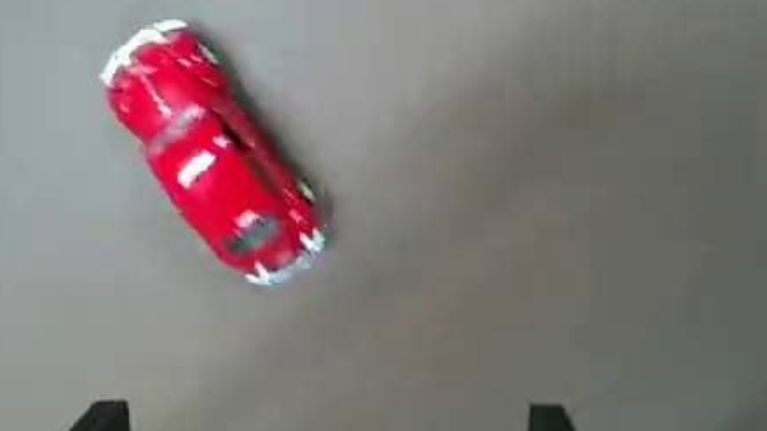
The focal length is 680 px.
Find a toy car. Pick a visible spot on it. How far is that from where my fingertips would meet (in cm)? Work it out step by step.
Where the fingertips would meet: pixel (333, 414), depth ≈ 15.6 cm
Toy car: pixel (215, 159), depth ≈ 26.1 cm
Forward = object depth - fingertip depth = 26.1 - 15.6 = 10.5 cm
Right of the fingertips ≈ -5.1 cm
Down from the fingertips ≈ -6.4 cm
Straight-line distance = sqrt(forward^2 + right^2 + down^2) = sqrt(10.5^2 + (-5.1)^2 + (-6.4)^2) = 13.3 cm
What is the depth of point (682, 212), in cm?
28.2
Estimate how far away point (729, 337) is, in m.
0.291
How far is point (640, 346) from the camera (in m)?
0.294
